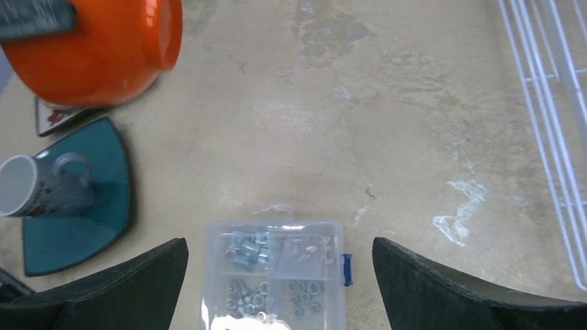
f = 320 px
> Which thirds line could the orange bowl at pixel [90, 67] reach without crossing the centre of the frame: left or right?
Left
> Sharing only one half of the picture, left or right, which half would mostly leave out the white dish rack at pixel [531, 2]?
Left
